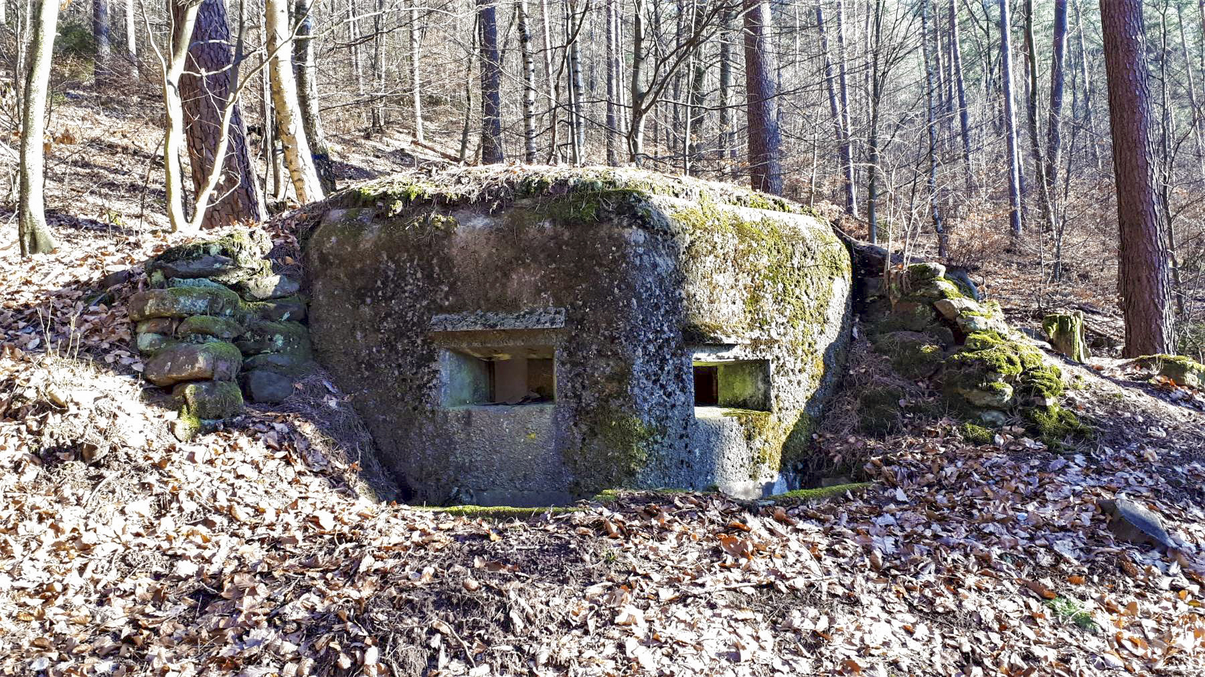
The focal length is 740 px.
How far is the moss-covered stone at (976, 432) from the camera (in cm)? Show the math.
Edges: (959, 428), (993, 439)
True span ≈ 26.3 cm
Apparent span = √((993 - 959)² + (439 - 428)²) = 36 px
Depth = focal length × true span / apparent span = 740 × 26.3 / 36 = 540.6 cm
